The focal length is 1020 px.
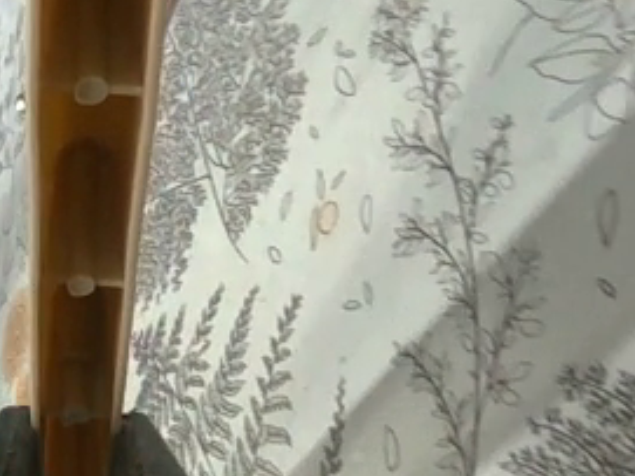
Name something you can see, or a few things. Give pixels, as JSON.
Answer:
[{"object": "hanger", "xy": [92, 179]}]

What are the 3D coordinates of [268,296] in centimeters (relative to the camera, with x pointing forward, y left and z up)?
(25.1, 1.3, -1.4)

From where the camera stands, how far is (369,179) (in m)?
0.228

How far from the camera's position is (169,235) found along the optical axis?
0.305 metres

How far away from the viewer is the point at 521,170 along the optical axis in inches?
7.50

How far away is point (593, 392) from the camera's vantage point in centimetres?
16.6

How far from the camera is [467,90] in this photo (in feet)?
0.681

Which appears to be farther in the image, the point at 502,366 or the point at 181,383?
the point at 181,383

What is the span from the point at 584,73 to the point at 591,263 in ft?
0.108

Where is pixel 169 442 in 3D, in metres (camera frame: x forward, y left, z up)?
(0.275, 0.040, -0.056)

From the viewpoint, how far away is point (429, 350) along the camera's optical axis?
0.651 ft

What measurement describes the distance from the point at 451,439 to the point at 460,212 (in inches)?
1.67

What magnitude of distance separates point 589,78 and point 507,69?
20mm

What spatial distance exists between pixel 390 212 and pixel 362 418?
0.140 feet

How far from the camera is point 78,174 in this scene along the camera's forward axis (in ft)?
0.341

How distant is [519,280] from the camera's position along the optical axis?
185 millimetres

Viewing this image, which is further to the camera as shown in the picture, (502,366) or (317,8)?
(317,8)
